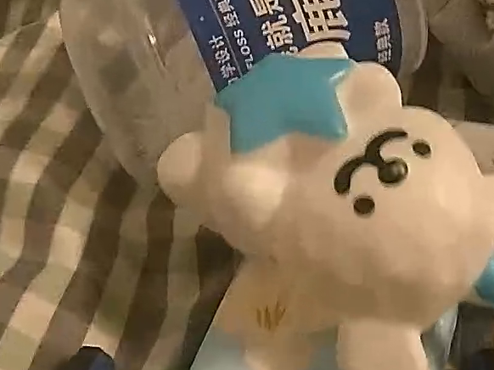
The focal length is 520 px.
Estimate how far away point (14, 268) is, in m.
0.121
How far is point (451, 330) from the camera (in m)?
0.110
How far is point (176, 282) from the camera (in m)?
0.131
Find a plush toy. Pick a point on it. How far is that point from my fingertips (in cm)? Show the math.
Where the fingertips would meet: pixel (287, 353), depth ≈ 13.1 cm
Plush toy: pixel (351, 192), depth ≈ 8.5 cm
Ahead = object depth − fingertip depth = 8.5 − 13.1 = -4.6 cm
Right of the fingertips ≈ 1.1 cm
Down from the fingertips ≈ -3.9 cm
Total distance = √(ahead² + right² + down²) = √((-4.6)² + 1.1² + (-3.9)²) = 6.1 cm
